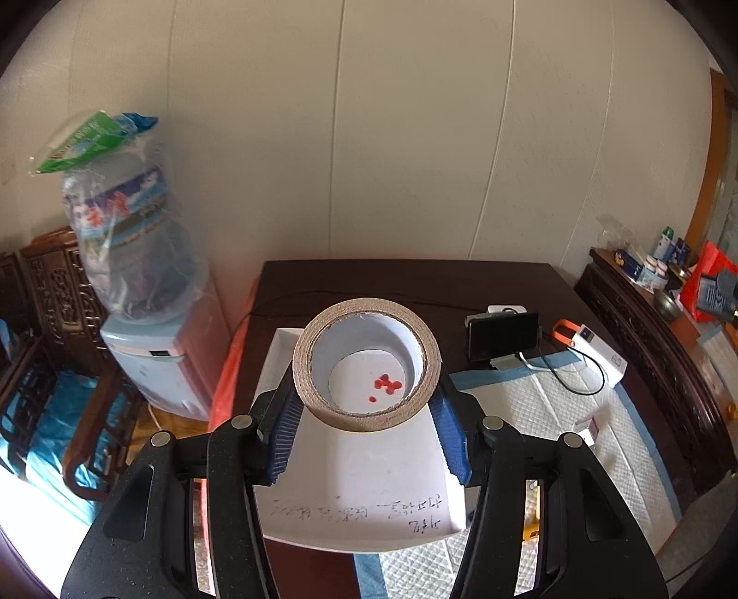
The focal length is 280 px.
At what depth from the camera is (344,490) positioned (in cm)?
28.1

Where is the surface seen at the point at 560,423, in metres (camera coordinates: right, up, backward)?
(0.319, -0.199, -0.353)

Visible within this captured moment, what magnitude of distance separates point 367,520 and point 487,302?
49.2cm

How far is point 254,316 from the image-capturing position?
1.650 feet

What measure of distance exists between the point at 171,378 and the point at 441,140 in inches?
32.52

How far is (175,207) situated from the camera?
46.7cm

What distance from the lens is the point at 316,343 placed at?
10.5cm

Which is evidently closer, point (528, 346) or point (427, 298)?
point (528, 346)

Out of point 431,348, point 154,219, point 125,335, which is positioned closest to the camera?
point 431,348

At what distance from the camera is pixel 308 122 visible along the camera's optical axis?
503 millimetres

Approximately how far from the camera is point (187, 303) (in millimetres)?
531

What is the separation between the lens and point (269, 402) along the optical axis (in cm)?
8.8

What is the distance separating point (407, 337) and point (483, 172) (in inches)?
25.88

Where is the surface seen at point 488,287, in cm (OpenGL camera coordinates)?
(29.4, 3.3, -63.6)

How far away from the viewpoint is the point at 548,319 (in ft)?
1.83

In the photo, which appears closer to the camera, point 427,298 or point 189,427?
point 427,298

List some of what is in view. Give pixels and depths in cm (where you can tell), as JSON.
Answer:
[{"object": "brown tape roll", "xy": [367, 364], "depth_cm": 43.7}, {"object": "dark wooden table", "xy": [369, 281], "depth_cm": 61.4}, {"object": "stand", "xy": [507, 362], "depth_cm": 44.3}, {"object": "water dispenser", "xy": [152, 355]}, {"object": "white tray", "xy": [360, 489], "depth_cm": 28.3}, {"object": "white power bank", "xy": [600, 352], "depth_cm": 42.1}]

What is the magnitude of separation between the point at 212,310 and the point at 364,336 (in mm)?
678
